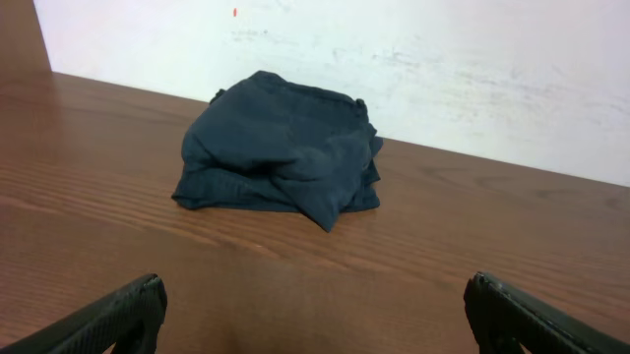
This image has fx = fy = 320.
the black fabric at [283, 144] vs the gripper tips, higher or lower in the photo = higher
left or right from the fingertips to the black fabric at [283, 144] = left
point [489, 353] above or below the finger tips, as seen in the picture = below
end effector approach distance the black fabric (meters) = 0.26
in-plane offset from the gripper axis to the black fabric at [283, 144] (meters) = 0.04 left and 0.05 down
